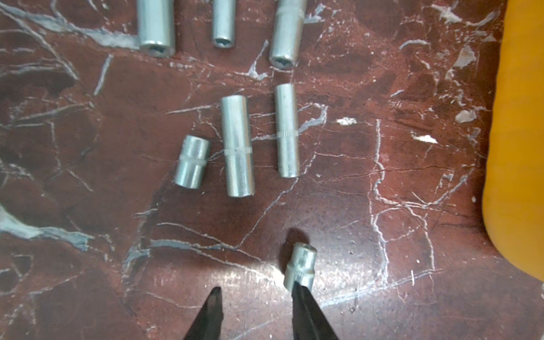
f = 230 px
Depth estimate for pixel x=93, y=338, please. The camera is 0.125 meters from pixel x=93, y=338.
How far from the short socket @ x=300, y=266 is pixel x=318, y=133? About 0.070 meters.
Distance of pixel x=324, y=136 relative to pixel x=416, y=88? About 0.060 meters.
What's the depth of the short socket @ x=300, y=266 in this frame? The short socket @ x=300, y=266 sits about 0.130 meters away.
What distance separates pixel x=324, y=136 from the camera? Close to 0.133 meters.
